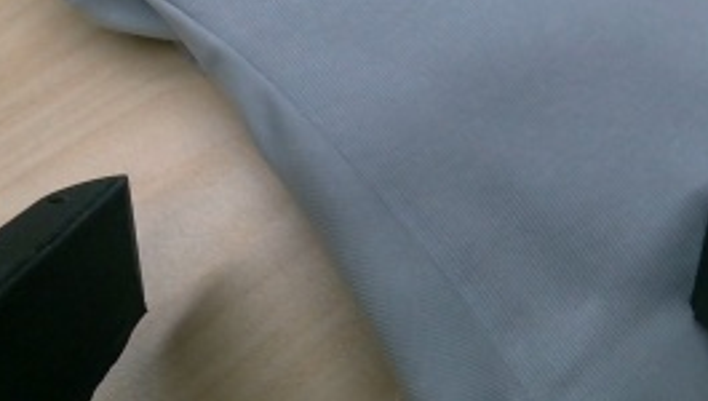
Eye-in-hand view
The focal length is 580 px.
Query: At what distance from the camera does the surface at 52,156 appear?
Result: That's 4.7 in.
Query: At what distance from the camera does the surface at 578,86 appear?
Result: That's 3.9 in.
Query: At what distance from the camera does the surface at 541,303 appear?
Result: That's 3.5 in.
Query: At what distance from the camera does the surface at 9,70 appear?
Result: That's 5.0 in.
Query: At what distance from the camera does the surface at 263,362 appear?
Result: That's 4.0 in.
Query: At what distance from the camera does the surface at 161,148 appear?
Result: That's 4.6 in.
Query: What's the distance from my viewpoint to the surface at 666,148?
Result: Roughly 3.8 in from the viewpoint.
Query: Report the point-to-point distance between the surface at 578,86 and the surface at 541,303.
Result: Around 1.5 in, point to point.
